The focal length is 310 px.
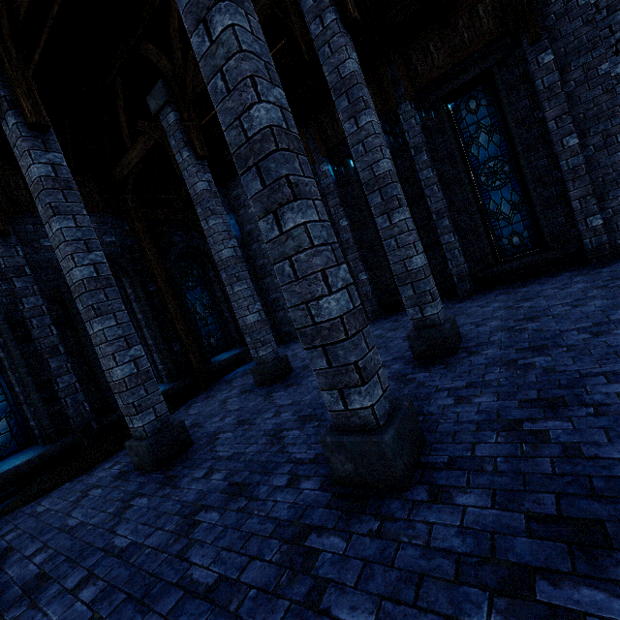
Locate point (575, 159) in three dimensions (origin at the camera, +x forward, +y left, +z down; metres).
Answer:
(7.21, -6.19, -3.50)

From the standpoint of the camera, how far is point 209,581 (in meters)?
2.38

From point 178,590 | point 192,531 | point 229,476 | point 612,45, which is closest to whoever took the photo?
point 178,590

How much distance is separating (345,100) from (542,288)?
5.91 metres

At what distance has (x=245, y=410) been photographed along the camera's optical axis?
621 cm

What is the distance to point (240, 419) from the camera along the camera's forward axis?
5.75 m

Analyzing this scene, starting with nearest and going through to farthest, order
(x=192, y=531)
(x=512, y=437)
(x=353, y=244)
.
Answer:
(x=512, y=437) < (x=192, y=531) < (x=353, y=244)

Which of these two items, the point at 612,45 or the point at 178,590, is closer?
the point at 178,590

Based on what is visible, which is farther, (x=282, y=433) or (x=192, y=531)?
(x=282, y=433)

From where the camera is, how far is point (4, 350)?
650 centimetres

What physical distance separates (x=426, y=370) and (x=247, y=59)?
4.44m

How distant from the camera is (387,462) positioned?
2533 millimetres

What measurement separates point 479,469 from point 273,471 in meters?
2.17

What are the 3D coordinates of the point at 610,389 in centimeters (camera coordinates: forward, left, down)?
(287, -278, 74)

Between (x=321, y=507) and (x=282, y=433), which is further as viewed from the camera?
(x=282, y=433)

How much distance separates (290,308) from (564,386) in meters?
2.92

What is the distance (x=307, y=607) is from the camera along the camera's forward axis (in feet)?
6.29

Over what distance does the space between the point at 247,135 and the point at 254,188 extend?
0.41m

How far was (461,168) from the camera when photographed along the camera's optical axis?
8539 millimetres

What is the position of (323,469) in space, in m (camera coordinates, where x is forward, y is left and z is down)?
(3.28, -0.14, 1.69)

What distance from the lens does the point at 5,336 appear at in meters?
6.43

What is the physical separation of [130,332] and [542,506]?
545 cm

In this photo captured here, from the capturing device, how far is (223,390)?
862 cm
